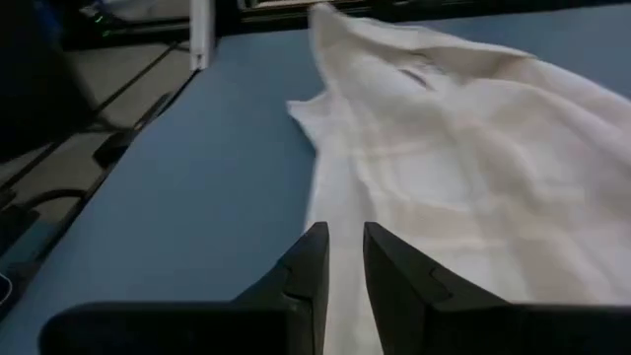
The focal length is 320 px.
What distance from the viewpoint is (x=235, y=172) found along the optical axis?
0.747 feet

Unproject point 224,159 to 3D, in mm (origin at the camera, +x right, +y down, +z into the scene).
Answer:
(-69, -15, 240)

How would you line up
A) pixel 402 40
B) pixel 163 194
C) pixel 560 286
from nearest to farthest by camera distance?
pixel 560 286
pixel 163 194
pixel 402 40

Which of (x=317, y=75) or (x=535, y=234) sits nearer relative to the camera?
(x=535, y=234)

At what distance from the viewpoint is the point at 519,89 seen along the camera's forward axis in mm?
234

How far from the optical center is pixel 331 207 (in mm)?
192

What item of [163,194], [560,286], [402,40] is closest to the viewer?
[560,286]

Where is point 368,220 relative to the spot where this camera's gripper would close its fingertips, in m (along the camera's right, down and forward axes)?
(0.018, 0.005, 0.072)

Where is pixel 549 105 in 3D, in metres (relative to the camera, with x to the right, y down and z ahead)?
(0.160, -0.051, 0.218)

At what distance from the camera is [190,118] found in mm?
290

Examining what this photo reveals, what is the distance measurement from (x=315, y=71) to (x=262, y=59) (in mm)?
78

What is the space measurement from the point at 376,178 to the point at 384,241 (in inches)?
4.67

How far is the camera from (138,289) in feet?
0.54

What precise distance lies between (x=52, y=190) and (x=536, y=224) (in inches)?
12.26

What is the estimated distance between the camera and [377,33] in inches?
12.54

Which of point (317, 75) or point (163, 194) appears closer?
point (163, 194)

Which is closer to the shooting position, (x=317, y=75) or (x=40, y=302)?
(x=40, y=302)

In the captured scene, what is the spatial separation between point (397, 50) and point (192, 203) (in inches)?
9.13

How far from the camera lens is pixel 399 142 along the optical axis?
0.23m

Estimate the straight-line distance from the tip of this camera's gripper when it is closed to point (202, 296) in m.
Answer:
0.09

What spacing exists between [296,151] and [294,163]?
0.01m

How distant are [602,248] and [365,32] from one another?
263mm

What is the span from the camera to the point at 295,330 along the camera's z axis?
0.134 feet

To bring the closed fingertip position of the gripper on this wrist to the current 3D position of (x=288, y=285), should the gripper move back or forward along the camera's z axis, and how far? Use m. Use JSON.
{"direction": "back", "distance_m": 0.046}

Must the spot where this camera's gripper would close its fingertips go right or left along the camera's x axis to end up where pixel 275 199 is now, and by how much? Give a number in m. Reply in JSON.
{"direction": "left", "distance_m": 0.037}

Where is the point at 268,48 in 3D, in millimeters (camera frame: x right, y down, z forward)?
(-60, -163, 399)

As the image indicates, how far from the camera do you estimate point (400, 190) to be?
0.19 m
